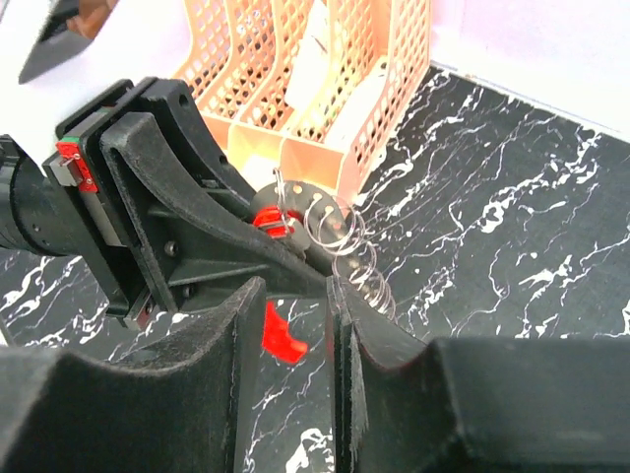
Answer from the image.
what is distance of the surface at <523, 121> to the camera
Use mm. The camera is 508 millimeters from the surface at <523, 121>.
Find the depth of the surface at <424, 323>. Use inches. The surface at <424, 323> sits about 16.2 inches away.
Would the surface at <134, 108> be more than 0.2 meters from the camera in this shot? No.
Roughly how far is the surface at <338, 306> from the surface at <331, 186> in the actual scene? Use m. Best guess: 0.417 meters.
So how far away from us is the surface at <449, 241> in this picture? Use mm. 450 millimeters from the camera.
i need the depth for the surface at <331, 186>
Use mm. 514 millimeters.
